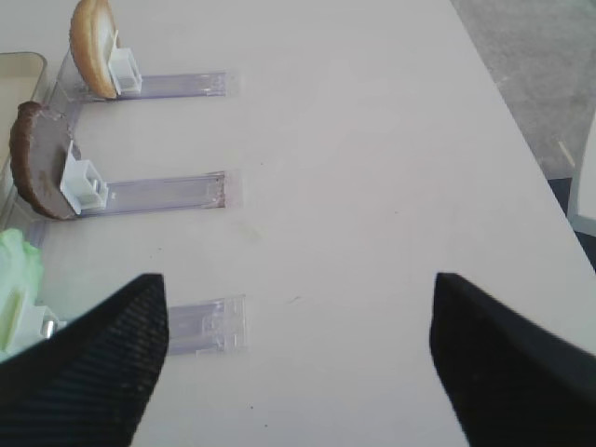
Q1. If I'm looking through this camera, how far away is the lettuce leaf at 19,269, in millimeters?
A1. Approx. 295 millimeters

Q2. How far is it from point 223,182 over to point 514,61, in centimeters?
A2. Approx. 163.7 centimeters

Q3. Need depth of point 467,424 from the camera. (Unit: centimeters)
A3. Approx. 10.2 centimeters

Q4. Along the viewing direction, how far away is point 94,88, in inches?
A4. Approx. 17.2 inches

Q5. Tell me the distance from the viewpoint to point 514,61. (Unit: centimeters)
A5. Approx. 170.0 centimeters

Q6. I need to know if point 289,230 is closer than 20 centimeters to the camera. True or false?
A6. False

